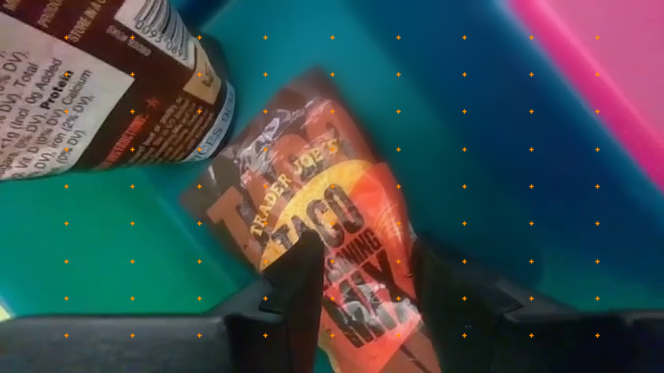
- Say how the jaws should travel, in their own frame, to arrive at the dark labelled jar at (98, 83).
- left: 6.4 centimeters, up: 5.2 centimeters, back: 1.6 centimeters
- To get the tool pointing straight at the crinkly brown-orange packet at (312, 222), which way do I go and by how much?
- left: 1.8 centimeters, up: 0.7 centimeters
